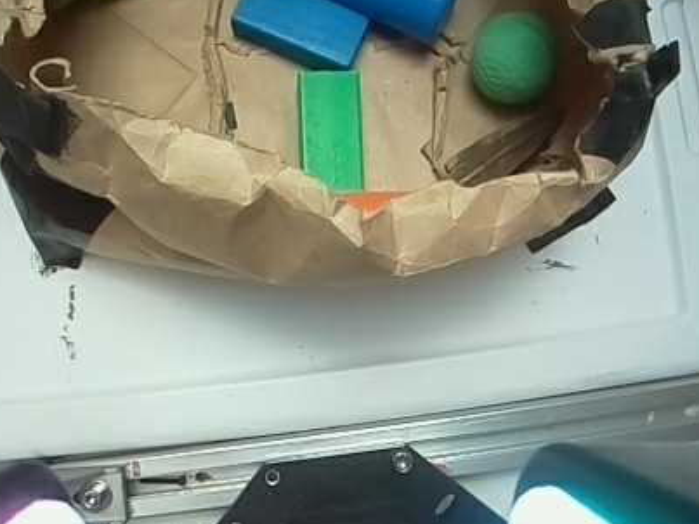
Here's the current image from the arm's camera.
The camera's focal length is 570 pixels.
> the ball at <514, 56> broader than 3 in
no
